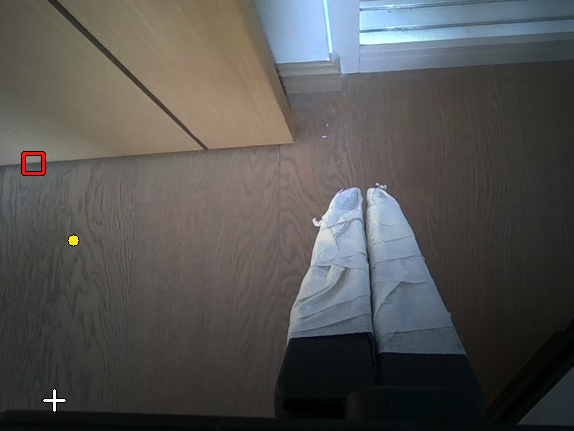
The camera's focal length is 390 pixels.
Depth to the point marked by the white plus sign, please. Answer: ~675 mm
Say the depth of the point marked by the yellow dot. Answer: ~716 mm
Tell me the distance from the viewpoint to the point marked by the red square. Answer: ~750 mm
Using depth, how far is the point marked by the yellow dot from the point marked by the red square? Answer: ~167 mm
